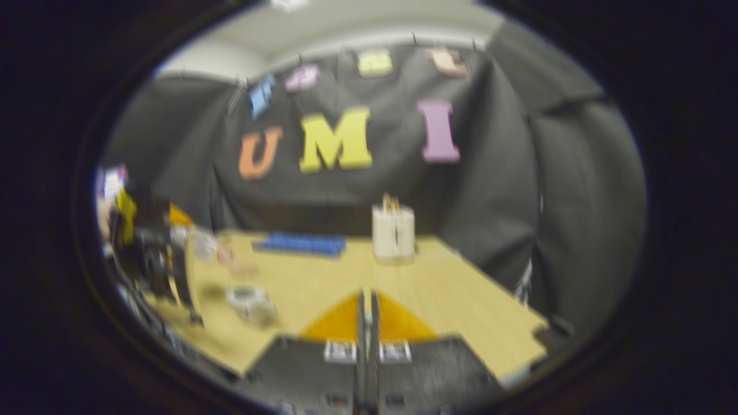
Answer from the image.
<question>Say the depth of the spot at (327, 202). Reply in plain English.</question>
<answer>It's roughly 792mm from the lens.</answer>
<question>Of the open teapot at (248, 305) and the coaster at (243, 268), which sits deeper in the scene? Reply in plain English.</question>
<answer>It's the coaster.</answer>
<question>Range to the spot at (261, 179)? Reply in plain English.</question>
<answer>Somewhere near 847mm.</answer>
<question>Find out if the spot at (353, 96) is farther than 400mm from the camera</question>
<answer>Yes</answer>
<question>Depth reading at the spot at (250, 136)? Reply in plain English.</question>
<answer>Its depth is about 859mm.</answer>
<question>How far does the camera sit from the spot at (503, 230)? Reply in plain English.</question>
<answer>I'd say 600mm.</answer>
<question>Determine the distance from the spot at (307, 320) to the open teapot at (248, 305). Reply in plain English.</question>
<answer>It comes to 102mm.</answer>
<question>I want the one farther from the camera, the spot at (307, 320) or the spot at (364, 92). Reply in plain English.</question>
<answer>That's the spot at (364, 92).</answer>
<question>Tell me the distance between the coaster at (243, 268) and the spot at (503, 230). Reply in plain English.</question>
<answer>They're about 915mm apart.</answer>
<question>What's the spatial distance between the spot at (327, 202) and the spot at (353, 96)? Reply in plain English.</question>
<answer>My estimate is 615mm.</answer>
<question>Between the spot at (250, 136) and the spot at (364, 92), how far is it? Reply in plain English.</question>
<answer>My estimate is 734mm.</answer>
